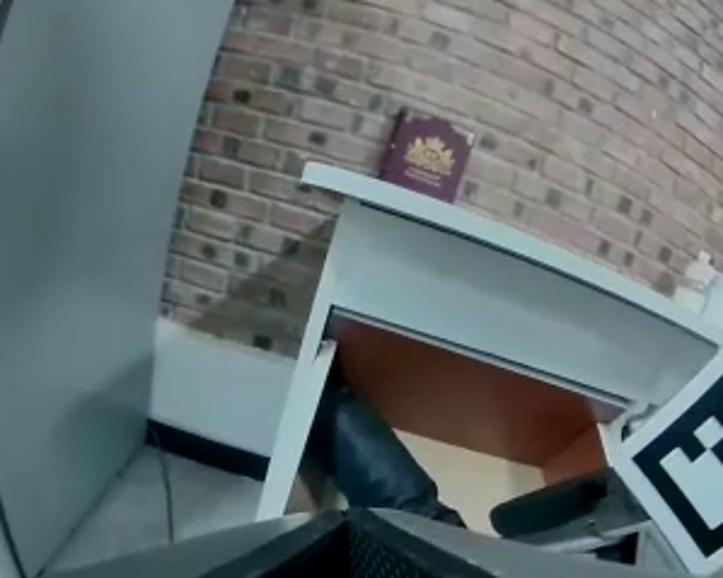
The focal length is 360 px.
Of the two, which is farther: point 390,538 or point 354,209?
point 354,209

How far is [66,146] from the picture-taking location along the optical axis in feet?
1.204

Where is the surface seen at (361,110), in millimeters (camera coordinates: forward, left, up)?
(761, -1, 390)

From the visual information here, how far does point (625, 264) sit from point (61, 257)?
1.163 meters

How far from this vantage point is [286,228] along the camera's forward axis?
81.0 centimetres

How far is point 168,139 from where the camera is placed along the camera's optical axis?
0.608 metres

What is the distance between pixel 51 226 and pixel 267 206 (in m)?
0.466

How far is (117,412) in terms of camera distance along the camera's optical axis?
26.27 inches

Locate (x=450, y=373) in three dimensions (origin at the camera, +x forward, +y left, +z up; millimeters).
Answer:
(312, -80, -74)

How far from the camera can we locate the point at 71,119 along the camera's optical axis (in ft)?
1.181

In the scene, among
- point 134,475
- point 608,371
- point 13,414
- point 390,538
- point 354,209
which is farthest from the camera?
point 134,475

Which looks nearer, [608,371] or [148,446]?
[608,371]

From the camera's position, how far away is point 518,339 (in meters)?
0.286

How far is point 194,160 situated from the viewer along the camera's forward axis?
0.775 metres

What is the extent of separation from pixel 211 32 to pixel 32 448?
796 mm

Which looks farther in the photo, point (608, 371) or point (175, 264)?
point (175, 264)

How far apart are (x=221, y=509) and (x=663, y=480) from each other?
93.1 centimetres

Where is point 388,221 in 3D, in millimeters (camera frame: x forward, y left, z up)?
(267, -20, 50)

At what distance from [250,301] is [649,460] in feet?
2.699

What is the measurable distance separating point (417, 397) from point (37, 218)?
0.487 m

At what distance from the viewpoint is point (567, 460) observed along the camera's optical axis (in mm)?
346

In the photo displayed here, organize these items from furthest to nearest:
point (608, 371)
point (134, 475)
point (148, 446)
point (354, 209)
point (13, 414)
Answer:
point (148, 446) → point (134, 475) → point (13, 414) → point (608, 371) → point (354, 209)

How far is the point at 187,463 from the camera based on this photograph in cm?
84.8
